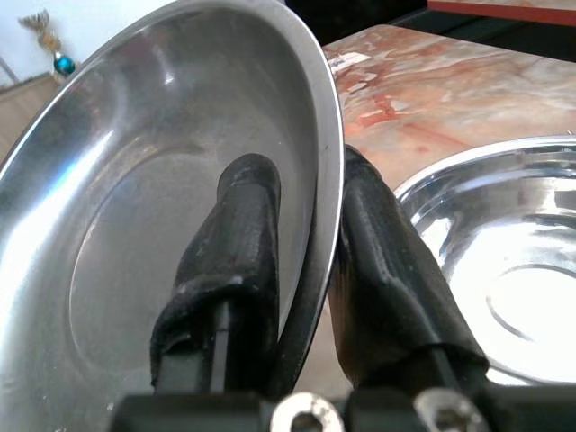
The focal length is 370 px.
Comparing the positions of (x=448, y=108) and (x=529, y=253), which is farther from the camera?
(x=448, y=108)

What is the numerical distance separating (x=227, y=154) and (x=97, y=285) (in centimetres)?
8.1

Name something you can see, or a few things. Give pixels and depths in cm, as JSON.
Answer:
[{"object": "plate", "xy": [135, 206], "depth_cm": 15.9}]

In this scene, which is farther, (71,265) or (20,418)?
(71,265)

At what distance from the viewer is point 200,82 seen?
0.15 m

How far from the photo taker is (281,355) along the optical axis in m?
0.06

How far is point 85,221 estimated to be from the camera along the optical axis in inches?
7.05

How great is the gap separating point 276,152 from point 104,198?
0.11 metres

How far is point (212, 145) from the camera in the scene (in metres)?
0.14

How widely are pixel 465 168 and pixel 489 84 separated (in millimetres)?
260

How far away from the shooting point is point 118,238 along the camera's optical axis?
156mm

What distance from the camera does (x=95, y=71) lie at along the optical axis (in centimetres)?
18.0

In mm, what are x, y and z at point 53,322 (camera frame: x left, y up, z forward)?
(105, -50, 161)

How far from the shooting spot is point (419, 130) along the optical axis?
14.29 inches

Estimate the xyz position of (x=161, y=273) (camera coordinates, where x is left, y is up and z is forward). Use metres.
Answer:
(0.047, -0.023, 0.133)

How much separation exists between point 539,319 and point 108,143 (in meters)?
0.23

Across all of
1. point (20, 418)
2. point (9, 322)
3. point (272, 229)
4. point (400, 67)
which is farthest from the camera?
point (400, 67)

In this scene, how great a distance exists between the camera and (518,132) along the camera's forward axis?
300 mm
